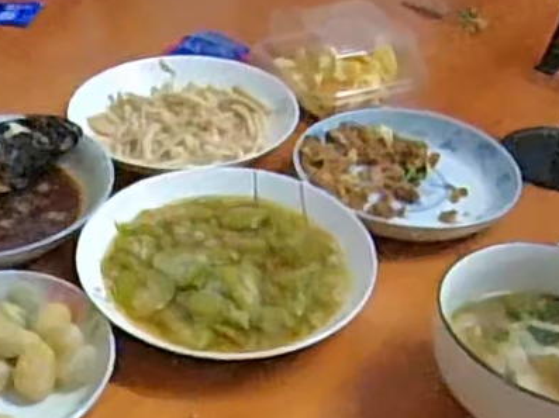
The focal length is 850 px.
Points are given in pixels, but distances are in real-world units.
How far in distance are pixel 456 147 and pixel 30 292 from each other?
394 millimetres

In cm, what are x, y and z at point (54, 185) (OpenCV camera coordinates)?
(-18.6, -2.0, 68.6)

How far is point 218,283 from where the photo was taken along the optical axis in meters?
0.590

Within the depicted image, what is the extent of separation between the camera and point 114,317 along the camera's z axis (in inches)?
21.65

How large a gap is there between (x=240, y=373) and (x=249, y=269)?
0.086 meters

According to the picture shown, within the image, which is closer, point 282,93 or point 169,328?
point 169,328

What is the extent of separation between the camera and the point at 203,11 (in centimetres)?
119.3

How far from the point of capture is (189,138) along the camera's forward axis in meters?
0.753

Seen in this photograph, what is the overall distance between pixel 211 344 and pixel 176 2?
76.2 centimetres

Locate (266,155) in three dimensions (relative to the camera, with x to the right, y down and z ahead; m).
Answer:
(-0.012, -0.046, 0.740)

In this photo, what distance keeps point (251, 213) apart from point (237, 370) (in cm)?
15.6

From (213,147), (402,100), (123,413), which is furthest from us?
(402,100)

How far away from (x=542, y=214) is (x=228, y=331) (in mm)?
463

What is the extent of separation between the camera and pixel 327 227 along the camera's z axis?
64.7 centimetres

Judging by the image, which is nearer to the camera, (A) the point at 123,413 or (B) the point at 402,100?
(A) the point at 123,413

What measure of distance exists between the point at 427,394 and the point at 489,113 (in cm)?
60.3

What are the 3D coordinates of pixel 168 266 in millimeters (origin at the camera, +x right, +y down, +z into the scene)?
(-80, 41, 602)

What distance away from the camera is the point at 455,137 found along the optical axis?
771mm

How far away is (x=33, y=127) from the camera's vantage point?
2.254 feet

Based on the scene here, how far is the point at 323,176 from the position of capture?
0.716 meters

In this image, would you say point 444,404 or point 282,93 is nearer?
point 444,404

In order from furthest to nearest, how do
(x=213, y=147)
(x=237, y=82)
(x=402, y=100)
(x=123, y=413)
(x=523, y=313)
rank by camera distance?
(x=402, y=100), (x=237, y=82), (x=213, y=147), (x=523, y=313), (x=123, y=413)

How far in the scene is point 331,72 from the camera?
83.1 cm
